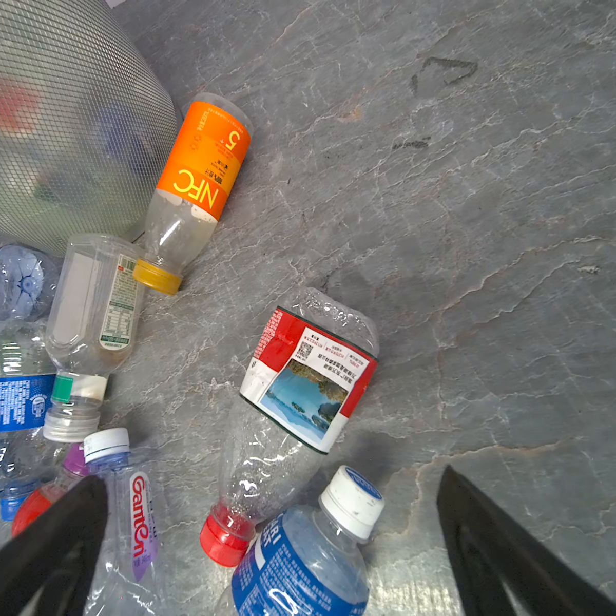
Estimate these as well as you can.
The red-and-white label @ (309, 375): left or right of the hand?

Right.

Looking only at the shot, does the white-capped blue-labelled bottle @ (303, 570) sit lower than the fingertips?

Yes.

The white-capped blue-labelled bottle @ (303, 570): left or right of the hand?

Right.

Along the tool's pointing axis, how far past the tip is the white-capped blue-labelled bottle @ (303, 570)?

3.7 cm.

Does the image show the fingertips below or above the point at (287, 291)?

Below.

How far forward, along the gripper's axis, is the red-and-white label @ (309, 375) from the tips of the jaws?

11.3 cm.

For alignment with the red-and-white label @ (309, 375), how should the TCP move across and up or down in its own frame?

Right 2.6 cm / down 5.3 cm.

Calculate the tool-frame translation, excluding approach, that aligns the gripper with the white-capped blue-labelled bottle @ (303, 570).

Right 1.7 cm / down 10.8 cm.

